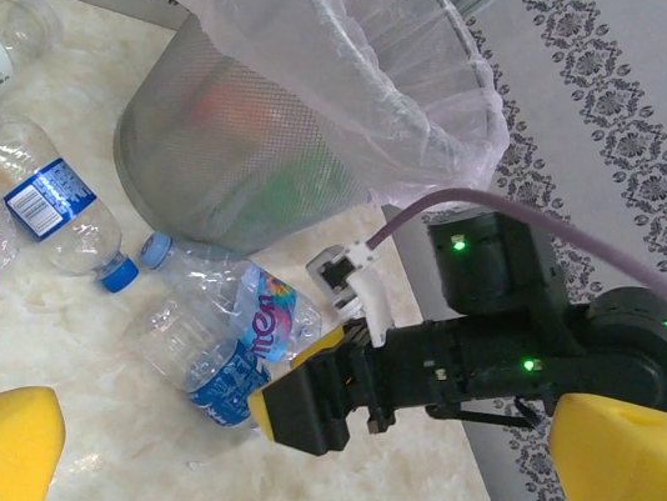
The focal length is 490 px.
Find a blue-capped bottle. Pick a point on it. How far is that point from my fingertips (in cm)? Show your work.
Where the fingertips would meet: at (306, 415), depth: about 9.4 cm
Blue-capped bottle: at (13, 160), depth: about 35.2 cm
Forward = object depth - fingertip depth = 35.2 - 9.4 = 25.8 cm
Right of the fingertips: about -21.0 cm
Down from the fingertips: about -8.9 cm
Straight-line distance = sqrt(forward^2 + right^2 + down^2) = sqrt(25.8^2 + (-21.0)^2 + (-8.9)^2) = 34.4 cm
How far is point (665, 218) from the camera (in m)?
0.580
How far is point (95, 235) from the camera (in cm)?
38.5
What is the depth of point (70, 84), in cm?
47.8
